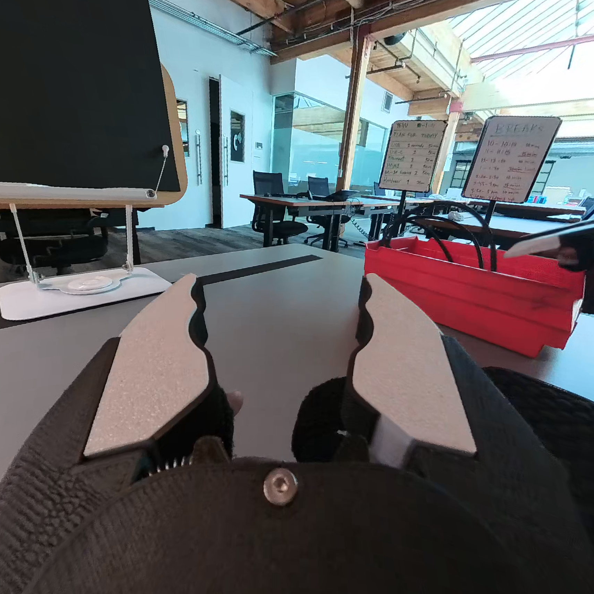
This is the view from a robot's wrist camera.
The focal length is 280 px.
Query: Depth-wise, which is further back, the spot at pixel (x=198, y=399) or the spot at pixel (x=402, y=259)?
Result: spot at pixel (x=402, y=259)
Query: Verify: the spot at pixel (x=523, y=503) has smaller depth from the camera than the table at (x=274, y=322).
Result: Yes.
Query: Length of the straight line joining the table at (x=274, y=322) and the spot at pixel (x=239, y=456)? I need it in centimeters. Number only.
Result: 22.0
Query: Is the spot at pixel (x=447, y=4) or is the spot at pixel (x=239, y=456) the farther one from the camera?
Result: spot at pixel (x=447, y=4)
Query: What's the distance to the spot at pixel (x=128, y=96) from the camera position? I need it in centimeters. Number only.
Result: 41.7
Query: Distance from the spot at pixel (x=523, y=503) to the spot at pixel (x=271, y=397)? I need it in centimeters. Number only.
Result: 23.3
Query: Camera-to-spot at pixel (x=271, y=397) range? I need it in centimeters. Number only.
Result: 26.8
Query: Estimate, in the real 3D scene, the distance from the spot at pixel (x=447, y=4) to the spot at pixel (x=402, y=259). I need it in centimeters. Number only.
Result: 475.9
